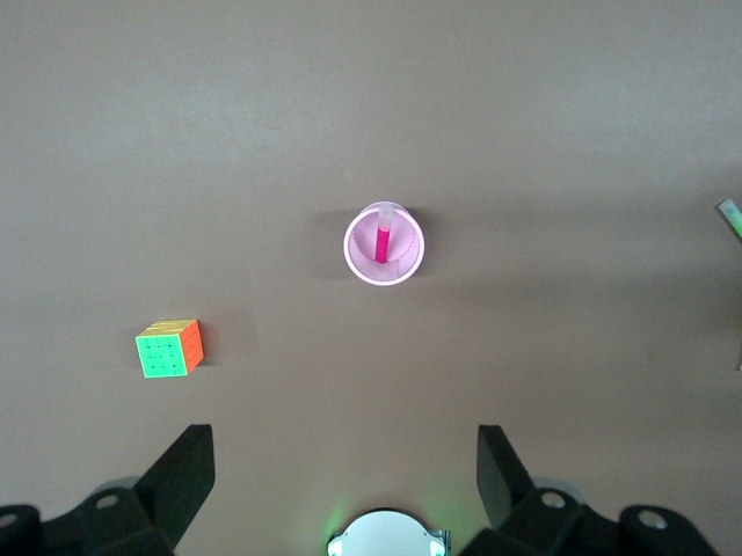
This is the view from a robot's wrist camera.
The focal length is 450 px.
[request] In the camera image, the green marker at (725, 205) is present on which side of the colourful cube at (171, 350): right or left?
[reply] right
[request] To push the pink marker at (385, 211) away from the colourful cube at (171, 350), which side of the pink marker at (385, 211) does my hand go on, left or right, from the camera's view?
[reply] left
